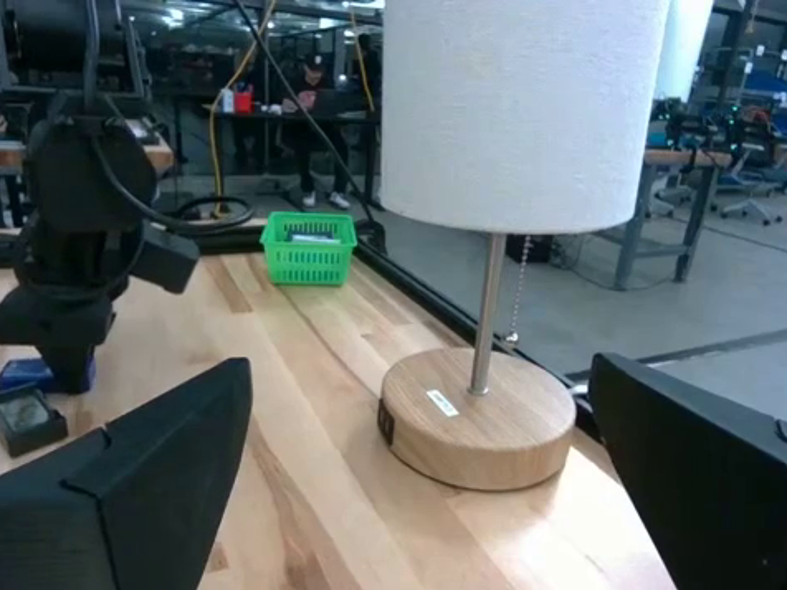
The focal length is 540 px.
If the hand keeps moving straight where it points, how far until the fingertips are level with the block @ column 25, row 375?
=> 25.4 cm
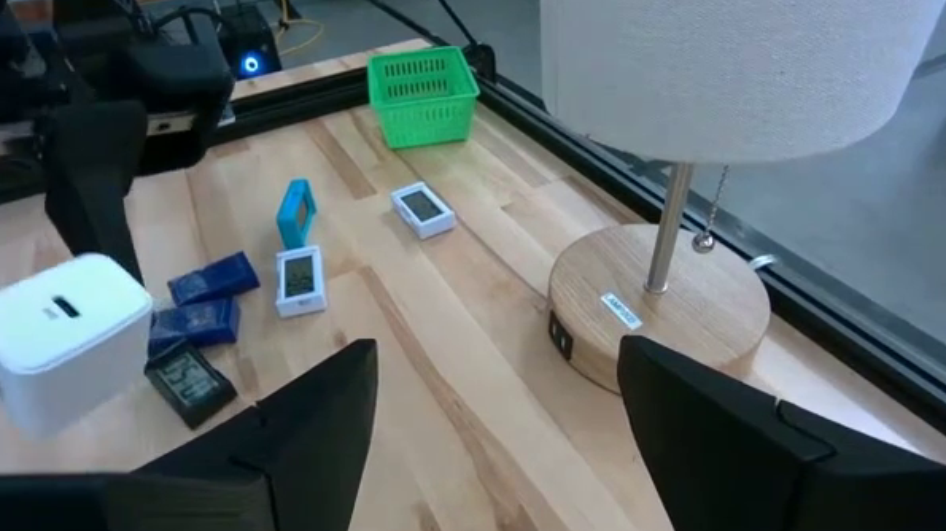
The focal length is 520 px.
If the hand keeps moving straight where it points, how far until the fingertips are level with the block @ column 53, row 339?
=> 3.0 cm
